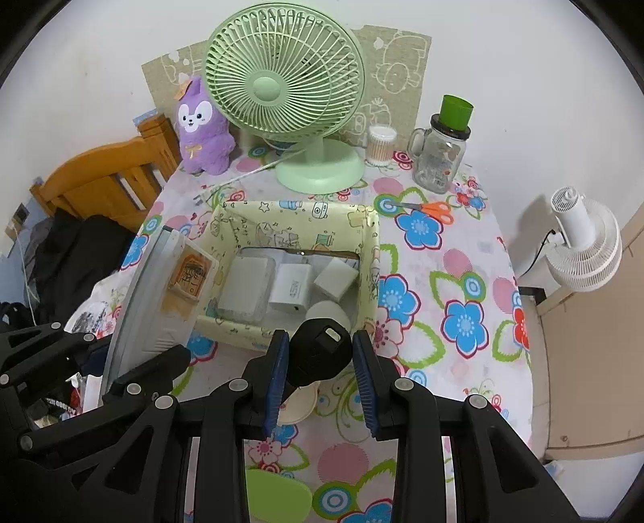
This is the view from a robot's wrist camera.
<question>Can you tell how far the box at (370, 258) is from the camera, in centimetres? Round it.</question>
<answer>25 centimetres</answer>
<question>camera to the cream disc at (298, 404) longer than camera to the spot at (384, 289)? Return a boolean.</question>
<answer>false</answer>
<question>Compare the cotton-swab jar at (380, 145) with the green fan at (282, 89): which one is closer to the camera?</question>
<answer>the green fan</answer>
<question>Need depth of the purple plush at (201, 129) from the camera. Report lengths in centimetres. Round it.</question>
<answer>38 centimetres</answer>
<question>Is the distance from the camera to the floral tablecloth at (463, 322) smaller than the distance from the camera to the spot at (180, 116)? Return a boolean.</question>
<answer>true</answer>
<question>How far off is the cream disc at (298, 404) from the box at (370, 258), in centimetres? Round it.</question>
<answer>18 centimetres</answer>
